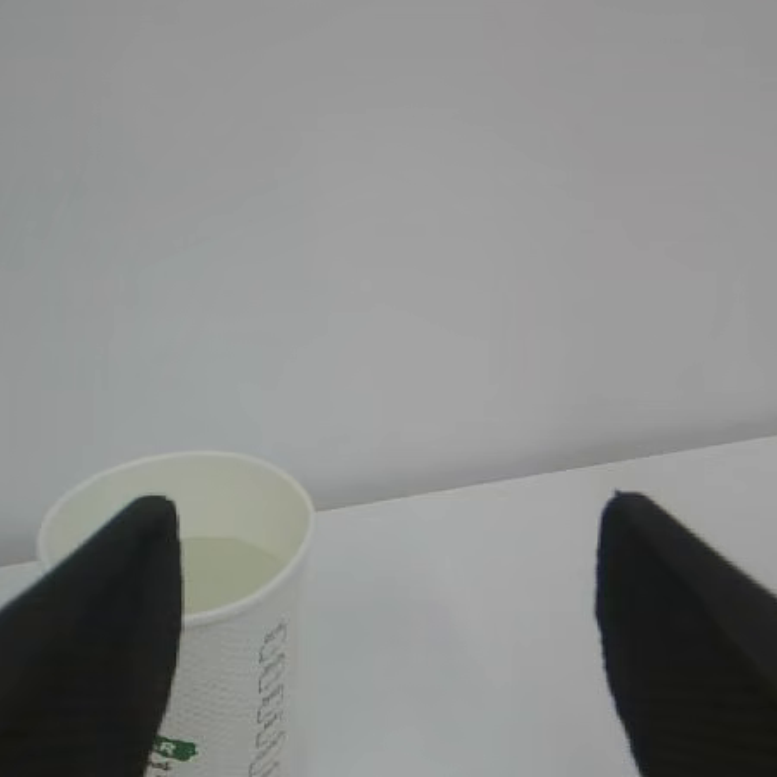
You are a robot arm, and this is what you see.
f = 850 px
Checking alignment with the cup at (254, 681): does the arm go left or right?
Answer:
The cup at (254, 681)? left.
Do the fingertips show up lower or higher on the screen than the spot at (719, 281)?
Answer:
In the photo, the fingertips appear lower than the spot at (719, 281).
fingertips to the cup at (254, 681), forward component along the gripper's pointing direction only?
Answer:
10.1 cm or so.
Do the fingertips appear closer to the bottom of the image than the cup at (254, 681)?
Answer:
No.
